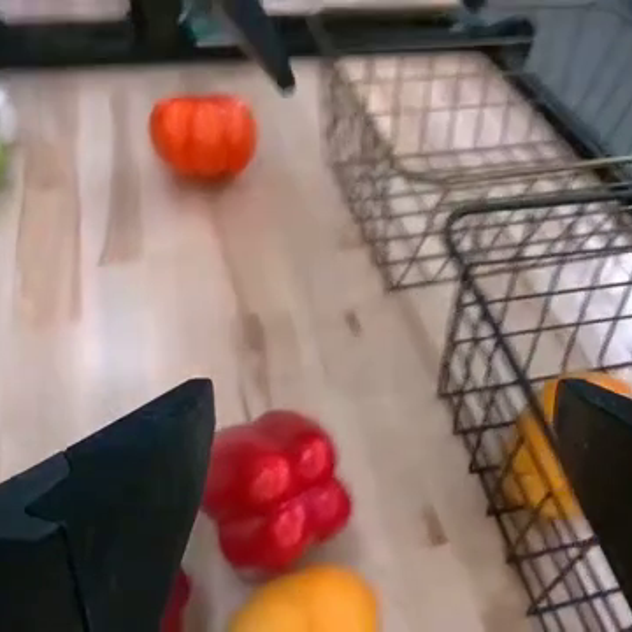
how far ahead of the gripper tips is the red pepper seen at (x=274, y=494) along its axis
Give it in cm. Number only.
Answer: 9.5
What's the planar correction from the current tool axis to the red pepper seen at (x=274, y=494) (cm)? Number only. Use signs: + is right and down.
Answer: (-3.9, +9.4)
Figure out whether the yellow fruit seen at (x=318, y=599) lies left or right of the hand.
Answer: left
